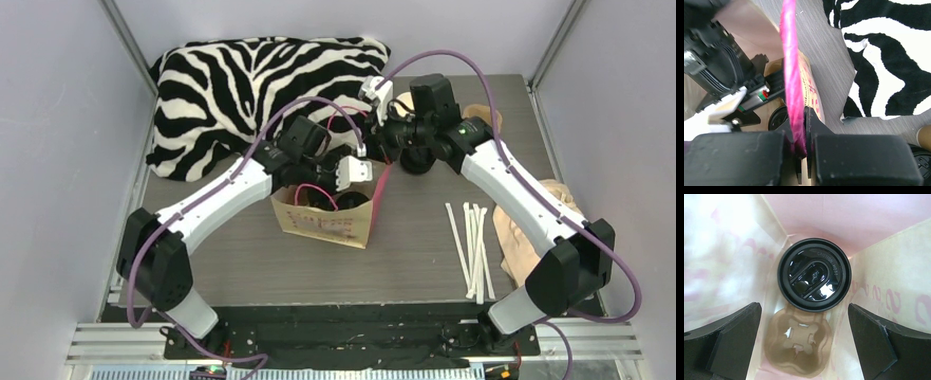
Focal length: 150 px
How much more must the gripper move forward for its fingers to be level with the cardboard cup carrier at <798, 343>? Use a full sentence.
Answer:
In the pointing direction, the distance still to close between the jaws and the cardboard cup carrier at <798, 343> is 8 millimeters.
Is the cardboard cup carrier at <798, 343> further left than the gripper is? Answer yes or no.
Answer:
yes
